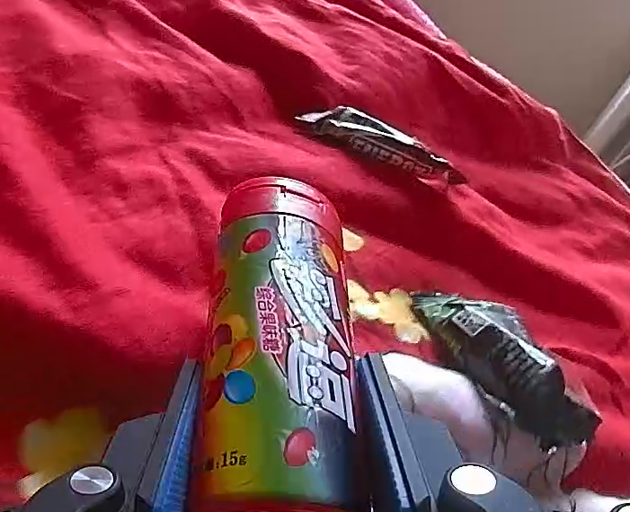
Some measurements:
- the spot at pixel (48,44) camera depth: 205 millimetres
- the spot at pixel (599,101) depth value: 1379 millimetres
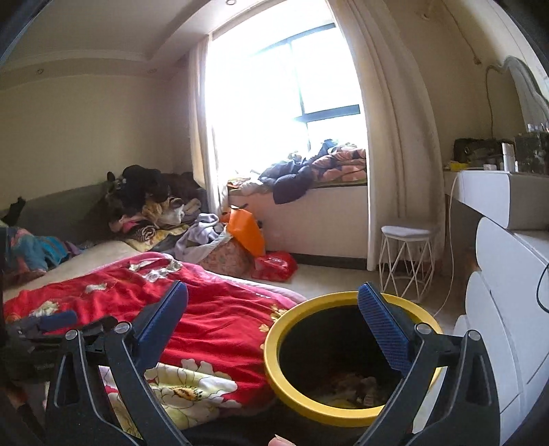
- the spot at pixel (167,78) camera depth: 2293 millimetres
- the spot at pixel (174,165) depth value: 2619 millimetres
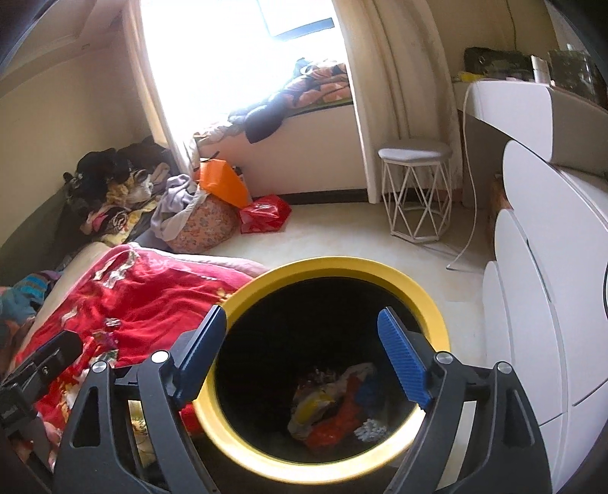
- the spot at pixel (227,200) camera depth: 1543 millimetres
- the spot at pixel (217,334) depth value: 99 millimetres
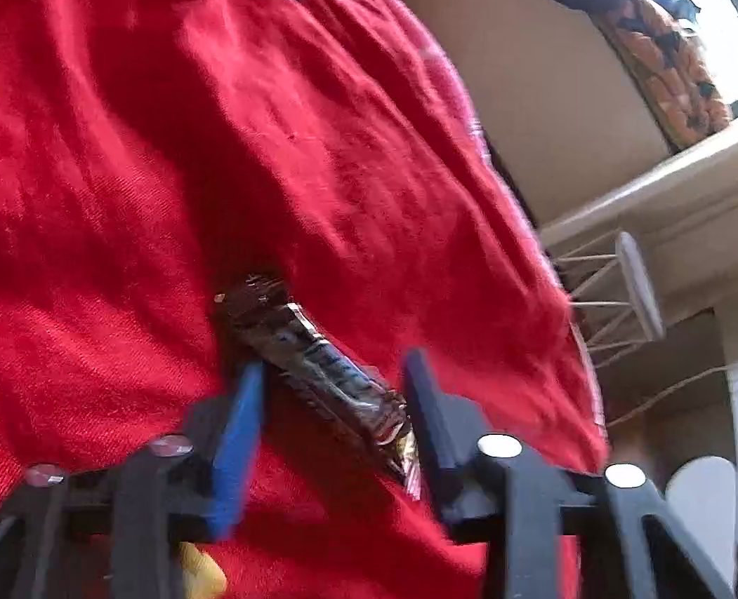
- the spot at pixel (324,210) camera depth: 137 millimetres
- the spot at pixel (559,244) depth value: 1172 millimetres
